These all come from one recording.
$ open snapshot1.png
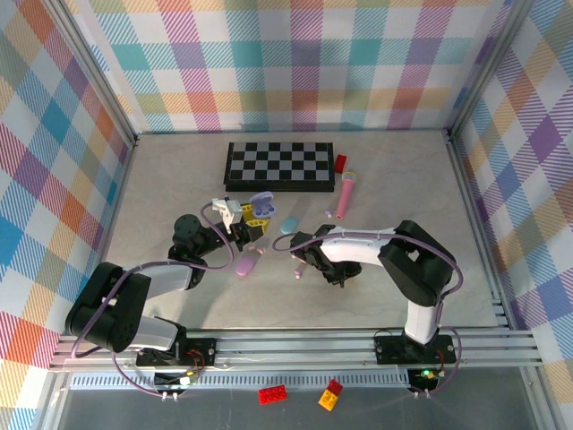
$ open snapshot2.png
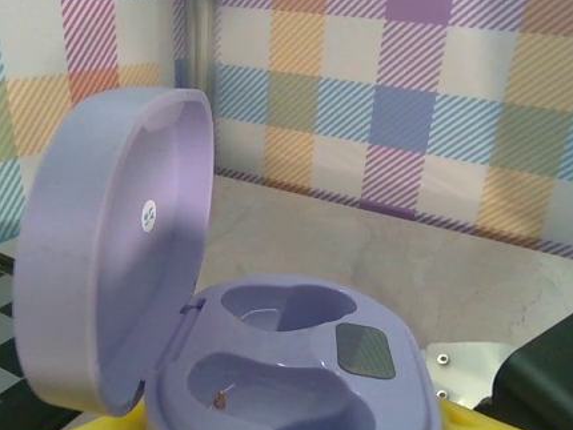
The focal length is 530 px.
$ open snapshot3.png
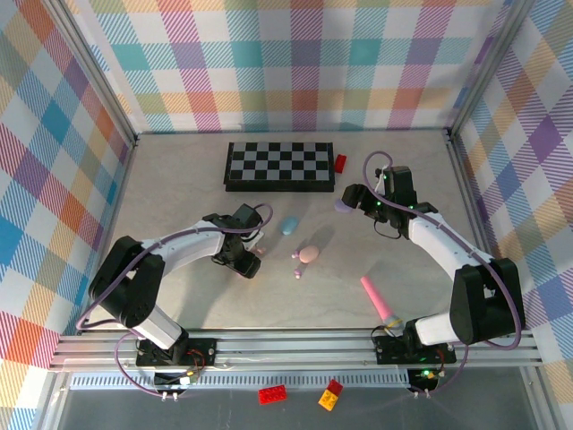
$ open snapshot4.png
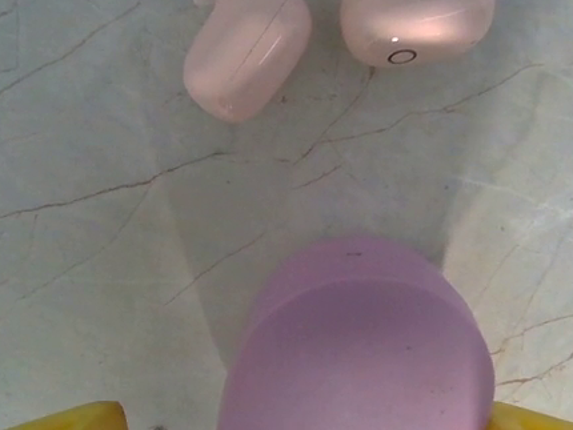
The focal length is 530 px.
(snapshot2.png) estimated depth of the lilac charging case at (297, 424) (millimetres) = 70
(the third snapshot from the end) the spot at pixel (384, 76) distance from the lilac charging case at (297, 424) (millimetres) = 735
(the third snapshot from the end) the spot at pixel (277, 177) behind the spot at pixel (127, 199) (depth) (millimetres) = 805
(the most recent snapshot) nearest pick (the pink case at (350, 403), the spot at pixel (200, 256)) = pink case at (350, 403)
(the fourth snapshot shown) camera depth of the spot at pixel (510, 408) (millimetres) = 80
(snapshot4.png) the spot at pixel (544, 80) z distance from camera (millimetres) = 85
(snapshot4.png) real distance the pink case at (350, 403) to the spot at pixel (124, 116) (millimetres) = 59
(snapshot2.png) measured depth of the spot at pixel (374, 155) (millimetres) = 797
